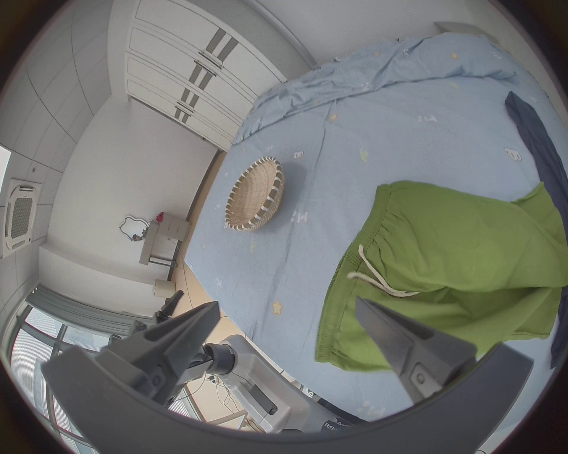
**How far off is the point at 277,283 from whoever took this picture? A rough figure will do.**
380 millimeters

**How far away does the point at 288,95 sit from the point where this was shot? A rough figure will do.**
626 millimeters

**Tell me the distance from the viewpoint to the point at 326,210. A rough figure will do.**
357 millimeters

**depth of the point at 296,227
A rough figure will do.**
399 millimeters

**Distance of the point at 300,219 from the lens? A rough figure will do.**
400 millimeters

**How far is the point at 306,223 from me, looking through this camera? A rough figure will do.**
383 millimeters

**Estimate the distance from the camera to the point at 169,237. A rough figure will do.**
2605 millimeters

